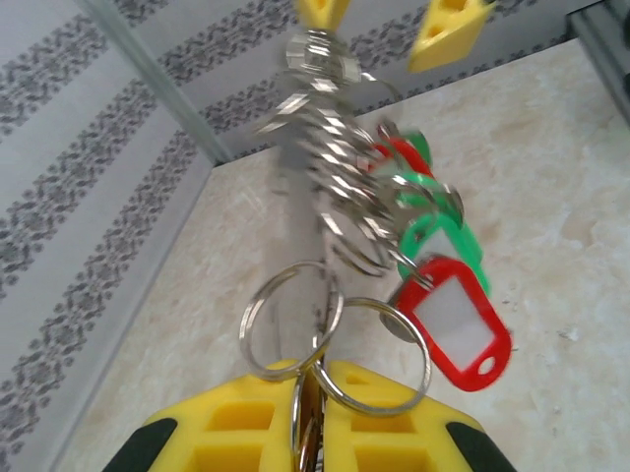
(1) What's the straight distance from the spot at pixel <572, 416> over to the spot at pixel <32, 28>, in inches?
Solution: approx 34.6 in
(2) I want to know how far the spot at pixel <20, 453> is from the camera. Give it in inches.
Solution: I'd say 20.1 in.
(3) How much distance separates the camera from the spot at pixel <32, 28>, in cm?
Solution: Approximately 63.4 cm.
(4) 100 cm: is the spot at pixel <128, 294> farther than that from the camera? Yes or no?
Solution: no
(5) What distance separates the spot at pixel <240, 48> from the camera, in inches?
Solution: Roughly 29.4 in.
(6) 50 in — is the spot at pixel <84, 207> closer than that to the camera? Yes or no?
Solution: yes
